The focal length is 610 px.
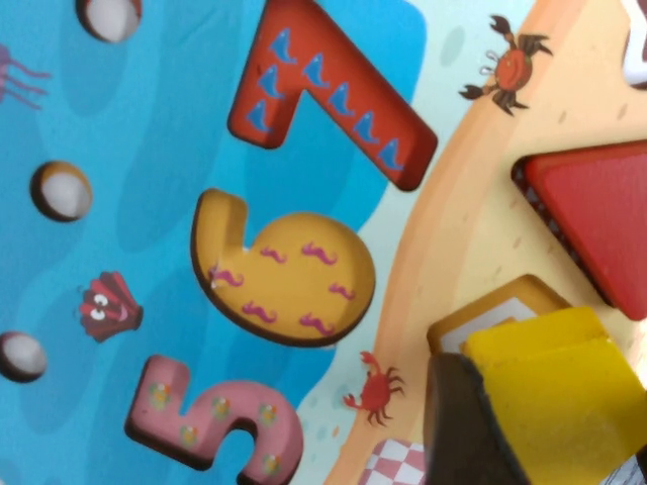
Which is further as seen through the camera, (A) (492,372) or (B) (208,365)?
(B) (208,365)

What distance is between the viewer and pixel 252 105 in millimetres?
116

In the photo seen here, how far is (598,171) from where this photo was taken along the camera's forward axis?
0.358ft

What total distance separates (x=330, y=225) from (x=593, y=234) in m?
0.048

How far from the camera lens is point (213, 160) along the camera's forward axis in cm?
11.7

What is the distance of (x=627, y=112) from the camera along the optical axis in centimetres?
11.0

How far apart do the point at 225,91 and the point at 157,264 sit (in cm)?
3.7

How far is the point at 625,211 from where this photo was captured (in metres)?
0.111

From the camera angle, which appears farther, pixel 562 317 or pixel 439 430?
pixel 562 317

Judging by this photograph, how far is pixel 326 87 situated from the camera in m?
0.114

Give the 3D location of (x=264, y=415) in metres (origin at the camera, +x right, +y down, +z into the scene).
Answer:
(-0.013, 0.036, 0.134)

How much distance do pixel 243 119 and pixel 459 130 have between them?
40 millimetres

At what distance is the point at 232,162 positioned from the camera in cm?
11.7

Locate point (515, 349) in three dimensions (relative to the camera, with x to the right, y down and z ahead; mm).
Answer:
(33, 18, 109)

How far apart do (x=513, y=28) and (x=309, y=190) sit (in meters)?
0.046

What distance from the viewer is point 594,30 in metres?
0.107

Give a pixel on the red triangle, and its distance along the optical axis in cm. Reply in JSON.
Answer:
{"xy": [596, 216], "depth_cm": 11.1}
